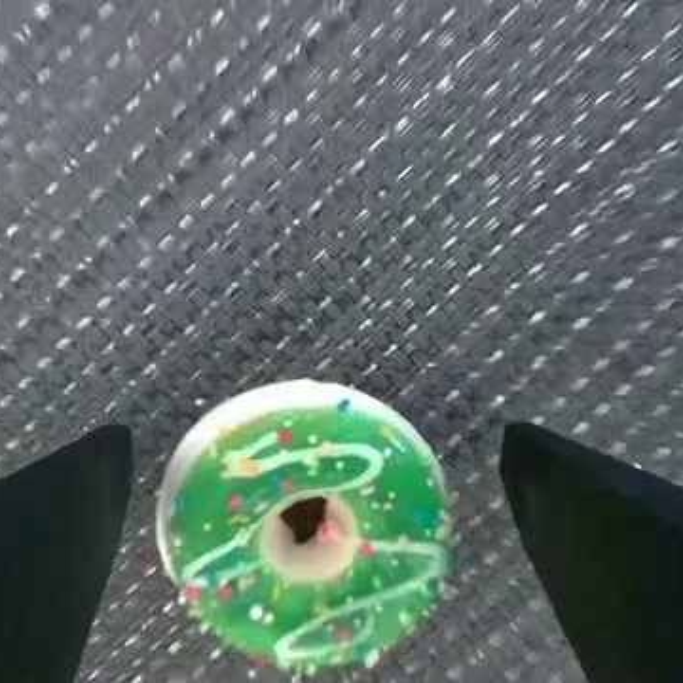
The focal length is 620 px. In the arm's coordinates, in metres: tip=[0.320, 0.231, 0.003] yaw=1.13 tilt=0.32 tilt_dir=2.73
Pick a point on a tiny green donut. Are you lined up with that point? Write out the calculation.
Tiny green donut: pixel (302, 501)
Where the gripper would land: (323, 455)
Error right in the picture ~ -0.004 m
Error up in the picture ~ -0.005 m
Picture right, in the arm's axes = (cos(yaw), sin(yaw)) = (cos(1.13), sin(1.13)) = (0.427, 0.904)
Picture up, in the arm's axes = (-sin(yaw), cos(yaw)) = (-0.904, 0.427)
Move = error right * picture right + error up * picture up = -0.004 * (0.427, 0.904) + (-0.005) * (-0.904, 0.427) = (0.003, -0.006) m
New position = tip + move = (0.320, 0.231) + (0.003, -0.006) = (0.323, 0.225) m
Length of the move = sqrt(0.003**2 + (-0.006)**2) = 0.007 m
Lined up (within 0.02 m)? 0.007 < 0.02, so yes
